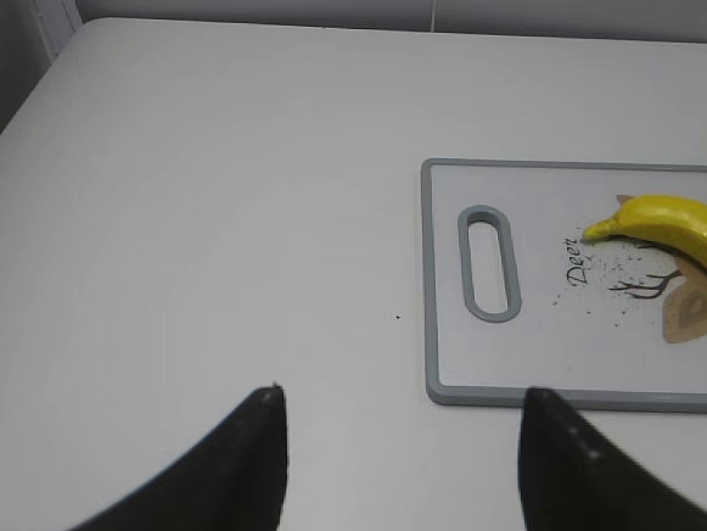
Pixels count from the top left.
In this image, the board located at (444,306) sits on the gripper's right.
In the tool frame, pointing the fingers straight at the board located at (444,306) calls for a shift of 3 cm to the right and 9 cm down.
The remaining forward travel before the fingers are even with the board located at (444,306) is 28 cm.
